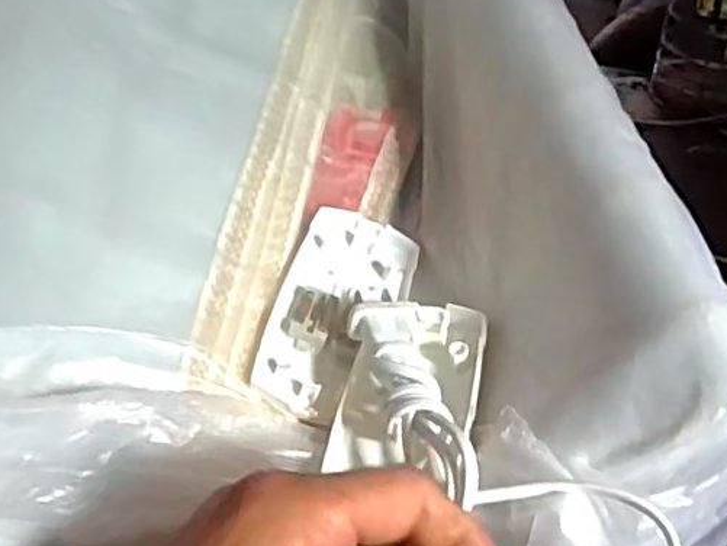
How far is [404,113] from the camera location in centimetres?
46.2

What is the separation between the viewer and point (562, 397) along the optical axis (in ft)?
0.958

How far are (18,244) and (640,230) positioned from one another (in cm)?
22.4

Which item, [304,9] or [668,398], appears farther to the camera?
[304,9]

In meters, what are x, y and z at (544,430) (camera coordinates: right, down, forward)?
(0.065, 0.056, 0.291)

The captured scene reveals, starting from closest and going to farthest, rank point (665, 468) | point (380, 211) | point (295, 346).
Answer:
point (665, 468) < point (295, 346) < point (380, 211)

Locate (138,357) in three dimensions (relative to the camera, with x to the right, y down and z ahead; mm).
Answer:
(-82, 32, 324)

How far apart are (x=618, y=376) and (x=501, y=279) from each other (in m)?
0.087

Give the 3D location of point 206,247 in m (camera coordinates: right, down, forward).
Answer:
(-0.064, -0.010, 0.367)

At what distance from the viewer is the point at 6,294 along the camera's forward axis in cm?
31.1

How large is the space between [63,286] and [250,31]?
0.586ft

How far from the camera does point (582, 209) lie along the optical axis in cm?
31.6

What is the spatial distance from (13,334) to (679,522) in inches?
9.17

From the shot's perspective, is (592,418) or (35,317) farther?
(35,317)

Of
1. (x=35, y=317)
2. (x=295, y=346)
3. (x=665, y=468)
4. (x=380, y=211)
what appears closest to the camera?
(x=665, y=468)

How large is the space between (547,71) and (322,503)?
216 mm

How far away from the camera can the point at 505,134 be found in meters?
0.370

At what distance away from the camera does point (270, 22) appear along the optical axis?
0.448 meters

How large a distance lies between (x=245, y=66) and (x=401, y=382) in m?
0.188

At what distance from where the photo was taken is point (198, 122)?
0.395 m

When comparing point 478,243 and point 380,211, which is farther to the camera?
point 380,211

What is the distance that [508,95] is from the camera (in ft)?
1.224

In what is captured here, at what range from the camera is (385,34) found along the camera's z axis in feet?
1.596
